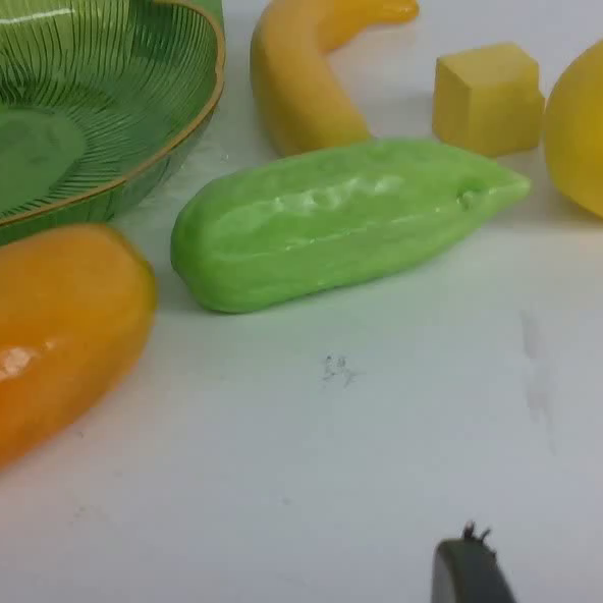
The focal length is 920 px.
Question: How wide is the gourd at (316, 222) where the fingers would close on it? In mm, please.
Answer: 47 millimetres or so.

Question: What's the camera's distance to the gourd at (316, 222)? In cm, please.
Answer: Roughly 31.4 centimetres from the viewpoint.

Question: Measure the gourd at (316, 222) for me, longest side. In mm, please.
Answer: Looks like 124 millimetres.

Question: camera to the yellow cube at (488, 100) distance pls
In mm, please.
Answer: 376 millimetres from the camera.

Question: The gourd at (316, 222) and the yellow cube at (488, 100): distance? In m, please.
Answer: Around 0.116 metres.

